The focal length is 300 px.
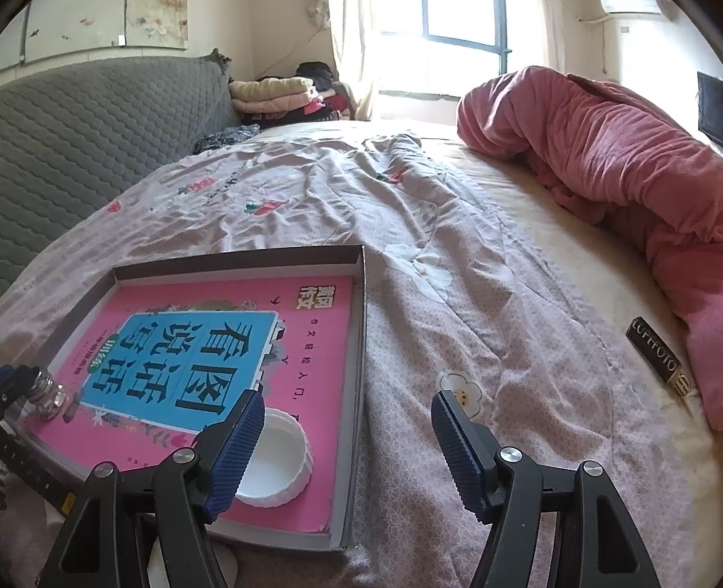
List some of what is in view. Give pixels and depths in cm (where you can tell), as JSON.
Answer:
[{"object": "white cap", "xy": [278, 465], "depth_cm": 11.7}, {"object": "black tube", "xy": [657, 358]}, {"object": "red quilt", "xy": [623, 177]}, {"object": "bed sheet", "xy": [453, 323], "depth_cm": 22.3}]

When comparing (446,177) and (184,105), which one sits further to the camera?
(184,105)

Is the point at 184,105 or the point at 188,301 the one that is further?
the point at 184,105

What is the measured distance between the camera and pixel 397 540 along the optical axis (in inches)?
3.77

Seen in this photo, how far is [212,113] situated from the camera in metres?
1.221

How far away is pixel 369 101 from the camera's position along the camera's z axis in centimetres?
208.0

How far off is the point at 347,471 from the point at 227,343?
13.0 cm

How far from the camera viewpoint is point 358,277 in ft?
0.859

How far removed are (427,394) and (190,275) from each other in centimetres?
25.1

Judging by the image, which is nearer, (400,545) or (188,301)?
(400,545)

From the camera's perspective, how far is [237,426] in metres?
0.085

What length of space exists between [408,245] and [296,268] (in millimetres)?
130

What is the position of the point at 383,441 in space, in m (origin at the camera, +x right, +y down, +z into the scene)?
(0.011, 0.071, 0.133)

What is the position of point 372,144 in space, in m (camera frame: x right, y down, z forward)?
(0.033, -0.401, 0.738)

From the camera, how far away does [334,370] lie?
0.183 m

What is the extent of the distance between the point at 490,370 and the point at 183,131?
4.695ft

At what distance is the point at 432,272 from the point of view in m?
0.291

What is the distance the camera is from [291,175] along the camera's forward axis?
546 mm
